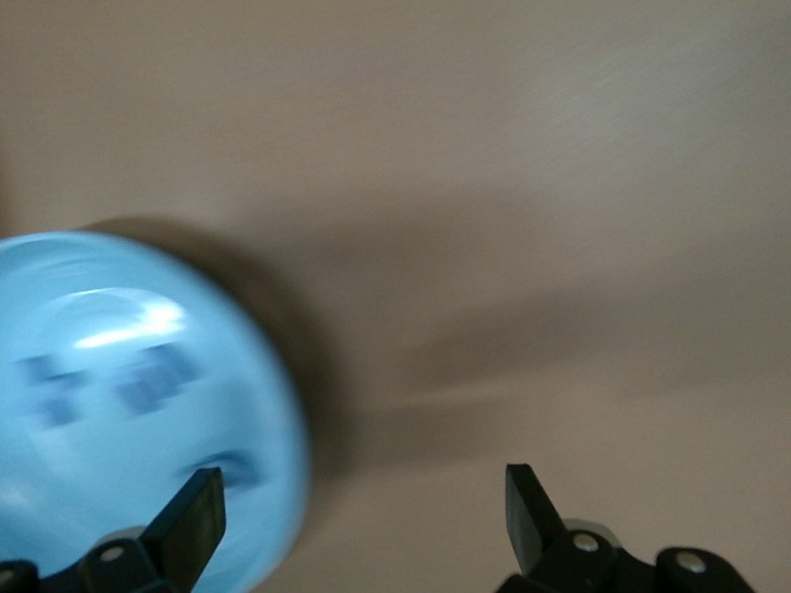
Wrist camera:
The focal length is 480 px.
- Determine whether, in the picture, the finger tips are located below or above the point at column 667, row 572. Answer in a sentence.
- In the picture, the finger tips are above the point at column 667, row 572.
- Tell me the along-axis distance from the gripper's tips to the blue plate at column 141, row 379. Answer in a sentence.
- The along-axis distance from the fingertips to the blue plate at column 141, row 379 works out to 3.2in.
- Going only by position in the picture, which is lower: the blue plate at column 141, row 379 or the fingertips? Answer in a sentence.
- In the picture, the fingertips appear lower than the blue plate at column 141, row 379.
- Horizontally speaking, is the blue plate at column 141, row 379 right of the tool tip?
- No
